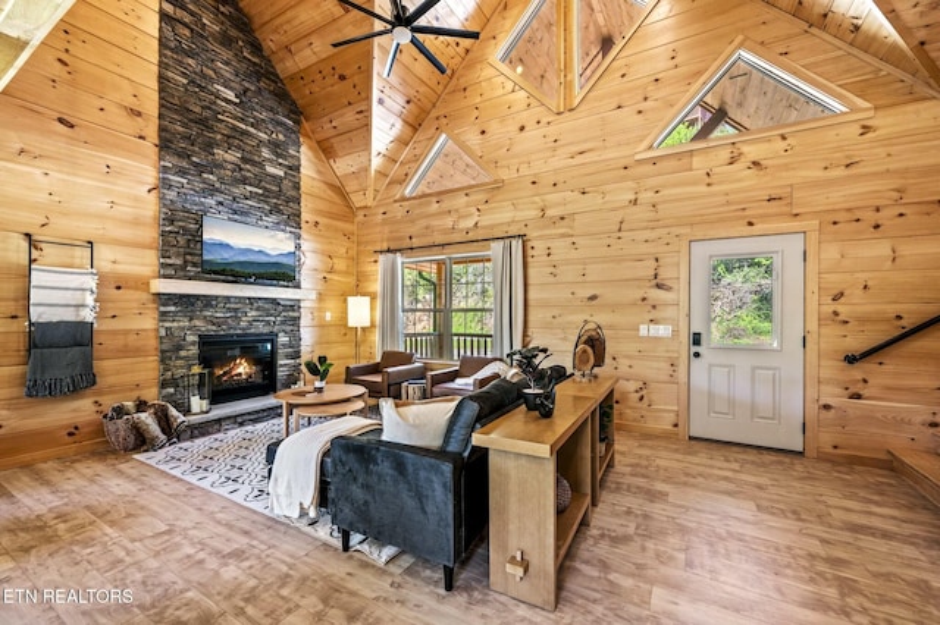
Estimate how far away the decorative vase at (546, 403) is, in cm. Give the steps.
Edge pixels: (546, 390), (545, 418)
Actual span ≈ 14.8 cm
Apparent span = √((546 − 545)² + (418 − 390)²) = 28 px
Focal length ≈ 380 px
Distance = focal length × actual span ÷ apparent span = 380 × 14.8 ÷ 28 = 200.9 cm
